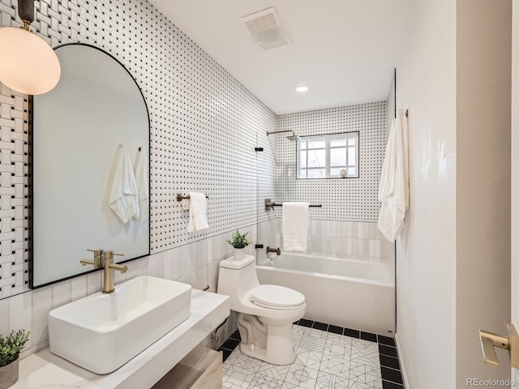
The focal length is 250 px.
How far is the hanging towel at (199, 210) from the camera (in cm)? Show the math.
Edge pixels: (198, 192), (198, 231)
Real span ≈ 29.5 cm
Span in the image = 231 - 192 = 39 px
Distance from the camera = focal length * real span / span in the image = 250 * 29.5 / 39 = 189.1 cm
